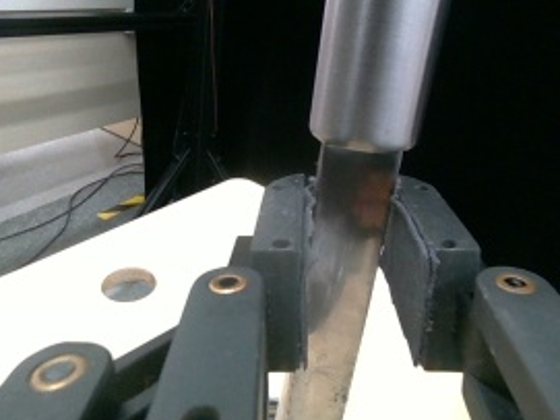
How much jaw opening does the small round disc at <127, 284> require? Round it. Just about 5 centimeters.
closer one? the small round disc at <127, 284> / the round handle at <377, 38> The round handle is nearer the lens.
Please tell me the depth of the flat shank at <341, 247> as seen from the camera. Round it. Roughly 10 centimeters.
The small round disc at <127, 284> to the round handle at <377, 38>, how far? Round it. I get 40 centimeters.
